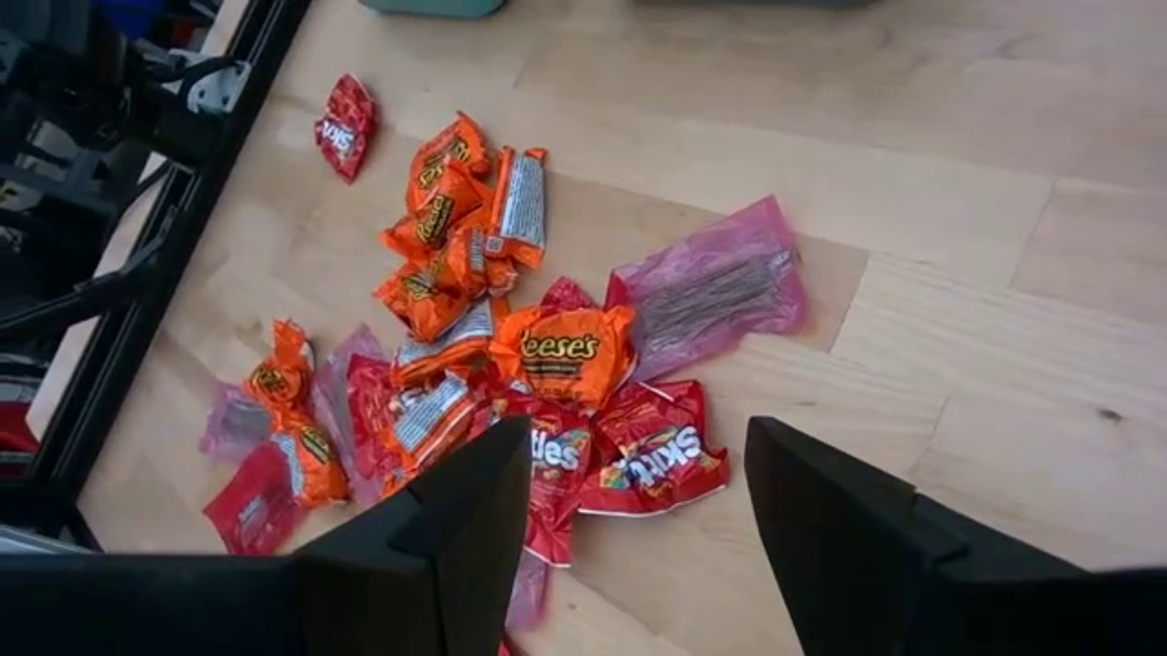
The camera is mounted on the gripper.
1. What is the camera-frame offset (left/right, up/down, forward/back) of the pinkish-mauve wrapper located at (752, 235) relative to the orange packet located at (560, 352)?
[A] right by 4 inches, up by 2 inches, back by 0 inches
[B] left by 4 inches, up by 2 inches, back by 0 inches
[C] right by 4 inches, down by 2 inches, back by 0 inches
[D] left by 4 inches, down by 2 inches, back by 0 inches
[A] right by 4 inches, up by 2 inches, back by 0 inches
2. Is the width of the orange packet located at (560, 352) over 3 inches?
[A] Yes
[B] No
[B] No
